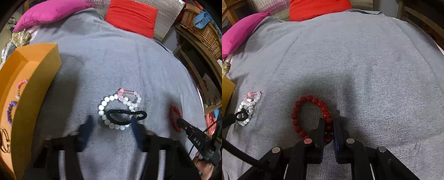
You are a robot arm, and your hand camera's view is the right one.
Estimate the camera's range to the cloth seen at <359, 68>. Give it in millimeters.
162 millimeters
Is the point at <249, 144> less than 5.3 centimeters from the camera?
No
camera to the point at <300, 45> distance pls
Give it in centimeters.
24.0 centimeters
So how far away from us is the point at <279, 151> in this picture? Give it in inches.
2.3 inches
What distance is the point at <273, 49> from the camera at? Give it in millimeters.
286 millimeters
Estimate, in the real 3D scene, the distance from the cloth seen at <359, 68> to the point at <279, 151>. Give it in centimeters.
15.5 centimeters
